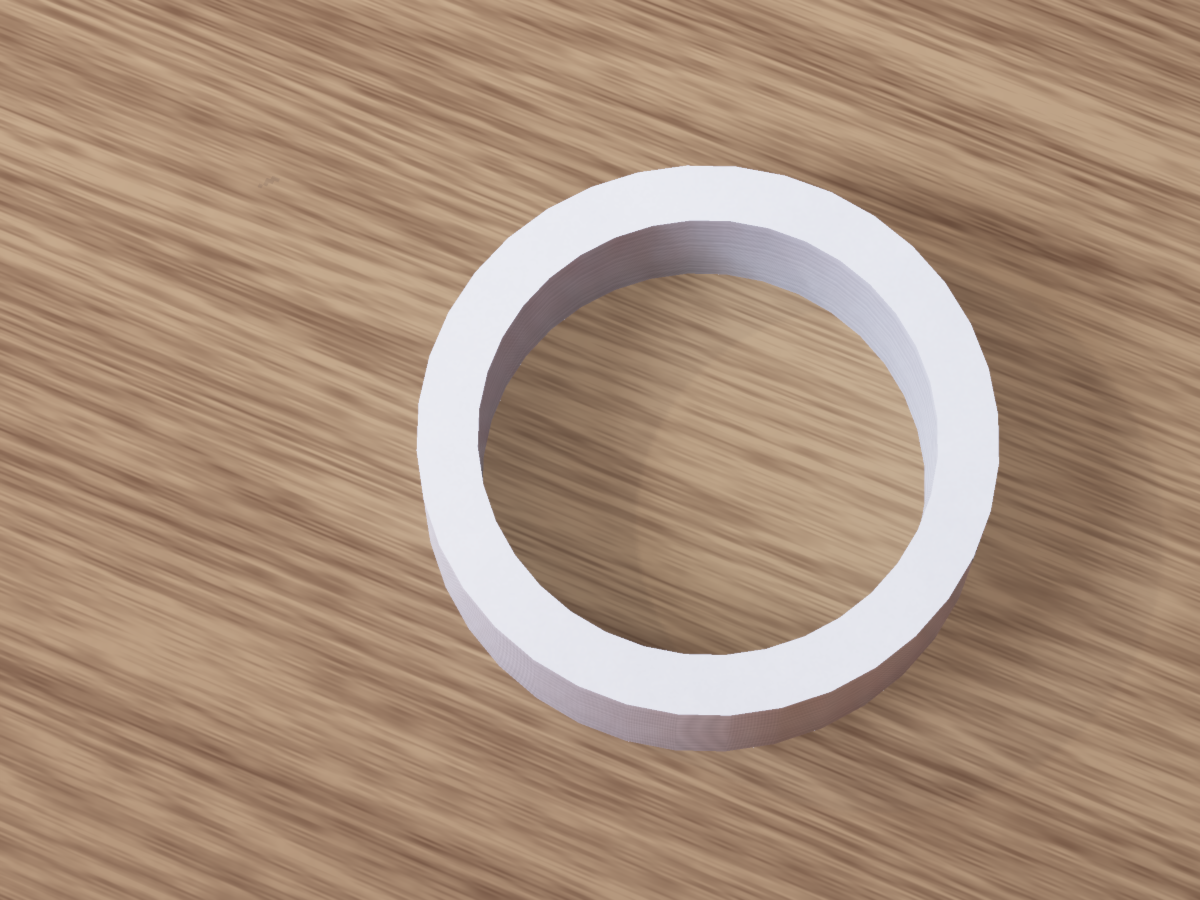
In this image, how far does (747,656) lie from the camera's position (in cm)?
54.6

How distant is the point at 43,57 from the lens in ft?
1.992

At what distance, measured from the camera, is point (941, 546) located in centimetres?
55.2

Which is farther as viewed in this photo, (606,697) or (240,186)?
(240,186)

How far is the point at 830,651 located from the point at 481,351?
7.7 cm

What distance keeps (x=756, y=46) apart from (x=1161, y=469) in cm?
10.5

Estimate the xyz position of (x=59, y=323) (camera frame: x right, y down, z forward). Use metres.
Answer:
(-0.094, -0.022, 0.591)

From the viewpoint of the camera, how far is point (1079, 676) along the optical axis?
570 millimetres

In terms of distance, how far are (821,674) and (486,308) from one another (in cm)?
8.3

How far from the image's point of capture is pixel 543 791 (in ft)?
1.849

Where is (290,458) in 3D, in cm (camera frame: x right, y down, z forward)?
(-5.3, 0.1, 58.3)

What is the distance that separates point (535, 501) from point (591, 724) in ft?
0.135

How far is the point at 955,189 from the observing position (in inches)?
23.58

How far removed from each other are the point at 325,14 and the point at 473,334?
0.262 feet

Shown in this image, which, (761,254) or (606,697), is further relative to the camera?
(761,254)

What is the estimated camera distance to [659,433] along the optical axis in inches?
22.99

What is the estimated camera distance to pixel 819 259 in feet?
1.881

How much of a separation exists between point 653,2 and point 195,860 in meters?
0.175

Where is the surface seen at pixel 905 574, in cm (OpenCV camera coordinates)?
(5.0, 2.0, 55.1)

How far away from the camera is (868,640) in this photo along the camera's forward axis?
0.547 metres
